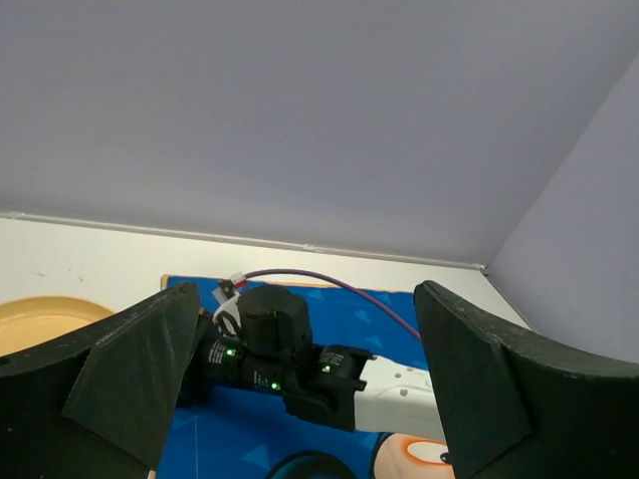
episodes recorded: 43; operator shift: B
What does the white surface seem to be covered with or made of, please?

A smooth, hard material, perhaps laminate

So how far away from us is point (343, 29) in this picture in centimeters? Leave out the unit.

64.1

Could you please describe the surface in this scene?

It is a white surface with a blue patterned mat lying on it, next to plain grey walls.

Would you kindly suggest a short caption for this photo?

Robot arm over a blue patterned mat

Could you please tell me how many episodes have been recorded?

43 episodes

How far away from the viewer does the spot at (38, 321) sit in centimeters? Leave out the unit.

49.8

